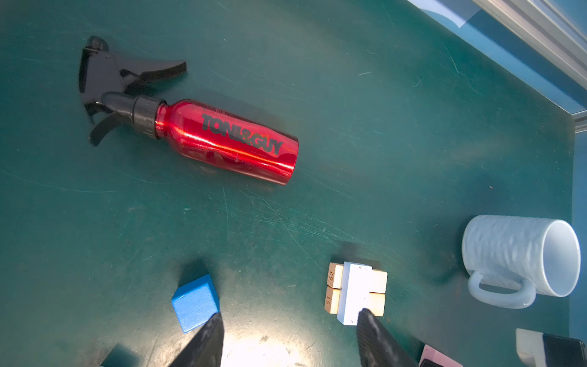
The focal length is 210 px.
Operator: As pictured, are the gripper fingers to the right or the left of the light-blue block at (194, 301)?
(A) left
(B) right
Robot: (B) right
Operator: Would a robot that picked up the light-blue block at (194, 301) and carried it to the mug need to move it farther from the camera or closer to the camera?
(A) farther
(B) closer
Robot: (A) farther
Operator: which direction does the mug have to move sideways to be centered in the pic?
(A) left
(B) right
Robot: (A) left
